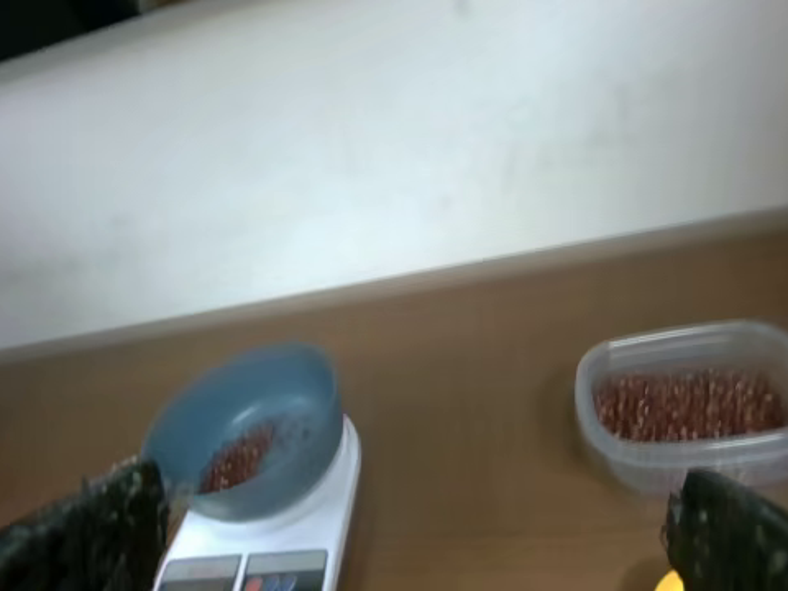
Query: Give me the fingertip distance to the scale at <274, 552>. Give it in cm.
Result: 37.8 centimeters
